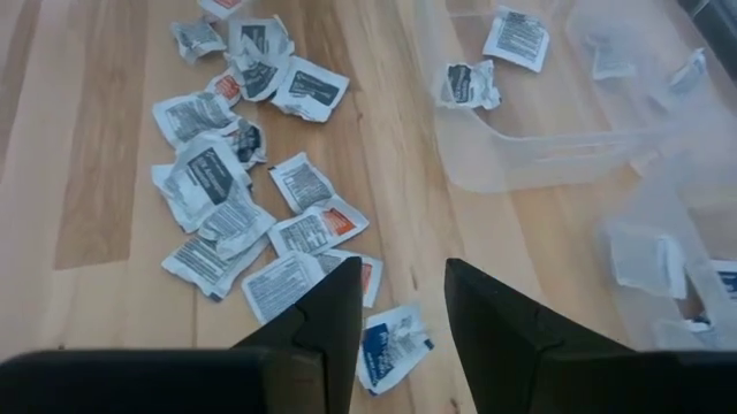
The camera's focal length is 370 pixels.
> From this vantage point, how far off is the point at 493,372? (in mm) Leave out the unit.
75
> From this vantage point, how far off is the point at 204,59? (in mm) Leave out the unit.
306
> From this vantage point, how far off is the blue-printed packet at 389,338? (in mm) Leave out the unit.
225
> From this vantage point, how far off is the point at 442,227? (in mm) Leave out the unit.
258
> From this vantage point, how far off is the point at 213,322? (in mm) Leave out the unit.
227
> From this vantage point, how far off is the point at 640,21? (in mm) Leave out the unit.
336
